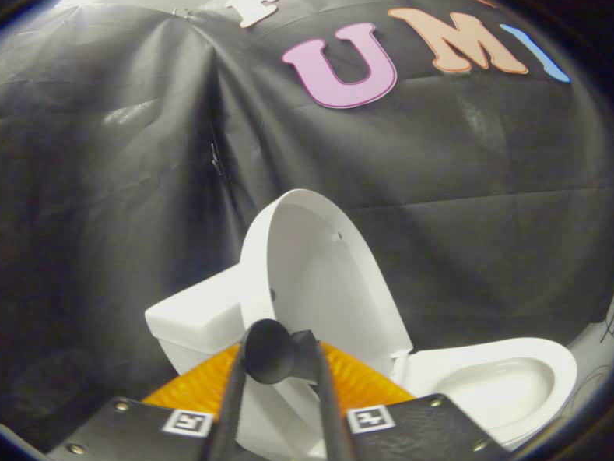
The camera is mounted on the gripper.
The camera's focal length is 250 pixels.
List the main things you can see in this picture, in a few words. white toilet, black sheeting, colorful cutout letters, gripper with orange fingers
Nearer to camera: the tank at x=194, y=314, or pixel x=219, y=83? the tank at x=194, y=314
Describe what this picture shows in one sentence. A gripper with orange fingers and black-and-white markers is in front of a white toilet with its lid raised, against a wrinkled black backdrop with colorful letters on it.
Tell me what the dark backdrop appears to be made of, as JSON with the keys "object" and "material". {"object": "dark backdrop", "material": "plastic sheeting or fabric"}
